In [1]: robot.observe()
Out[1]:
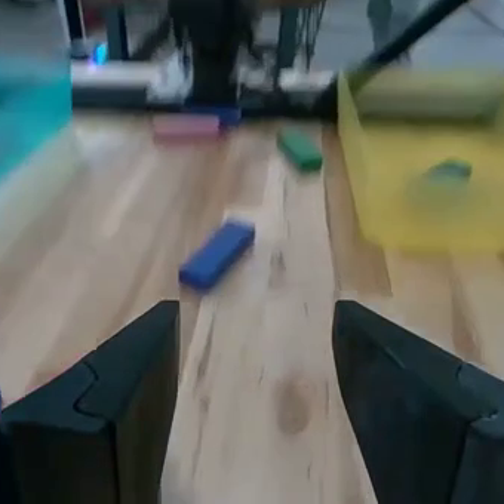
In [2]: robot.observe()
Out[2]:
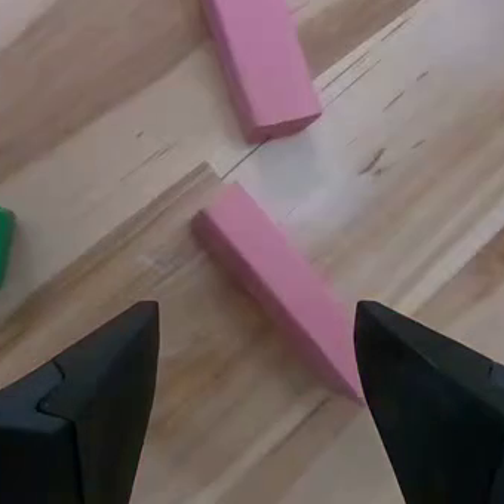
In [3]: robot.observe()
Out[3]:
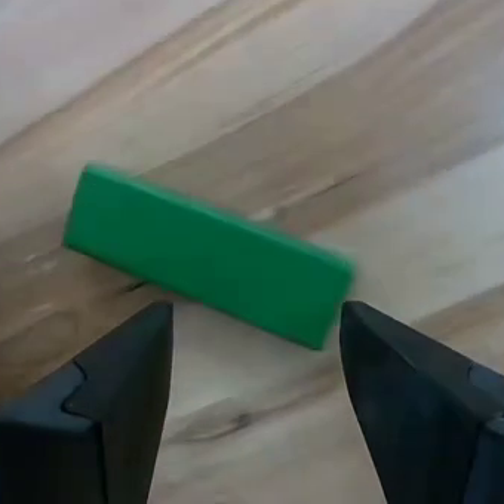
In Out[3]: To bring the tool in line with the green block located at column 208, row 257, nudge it left.
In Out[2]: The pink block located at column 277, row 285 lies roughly 4.6 cm from the fingertips.
